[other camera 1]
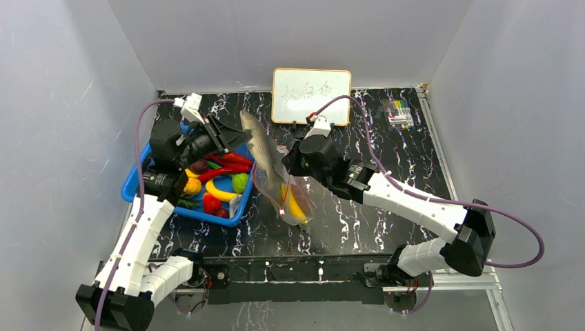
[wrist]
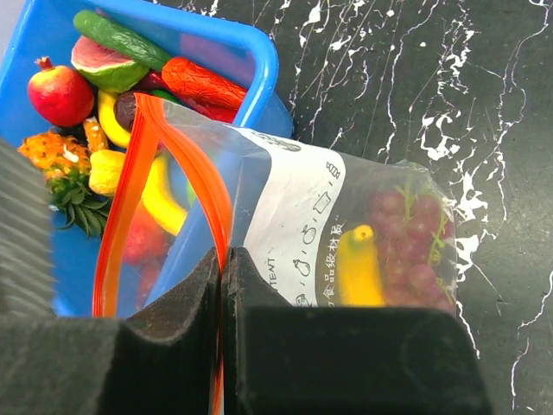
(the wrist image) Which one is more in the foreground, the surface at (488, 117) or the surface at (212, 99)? surface at (488, 117)
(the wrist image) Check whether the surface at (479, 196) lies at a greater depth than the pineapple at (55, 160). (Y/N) N
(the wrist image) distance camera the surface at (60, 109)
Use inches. 16.9
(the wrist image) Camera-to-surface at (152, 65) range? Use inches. 15.9
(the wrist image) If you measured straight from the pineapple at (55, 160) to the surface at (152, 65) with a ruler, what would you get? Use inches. 6.9
